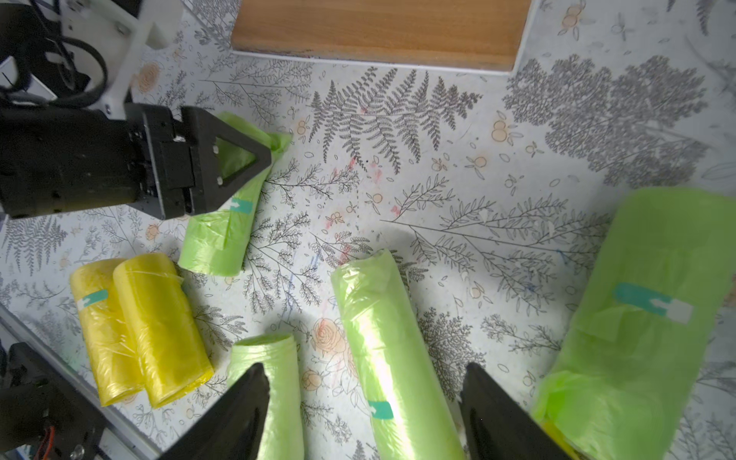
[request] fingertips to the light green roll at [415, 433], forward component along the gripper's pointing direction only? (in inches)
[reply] 1.1 in
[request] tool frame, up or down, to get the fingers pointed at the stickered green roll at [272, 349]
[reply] Down
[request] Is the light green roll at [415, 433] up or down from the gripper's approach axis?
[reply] Down
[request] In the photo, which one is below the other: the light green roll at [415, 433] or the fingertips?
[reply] The light green roll at [415, 433]
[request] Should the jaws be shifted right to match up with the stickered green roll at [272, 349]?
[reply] No
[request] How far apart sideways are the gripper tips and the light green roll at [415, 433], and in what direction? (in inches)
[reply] 1.2 in to the right
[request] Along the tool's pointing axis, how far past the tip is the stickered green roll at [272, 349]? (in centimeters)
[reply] 7.9 cm
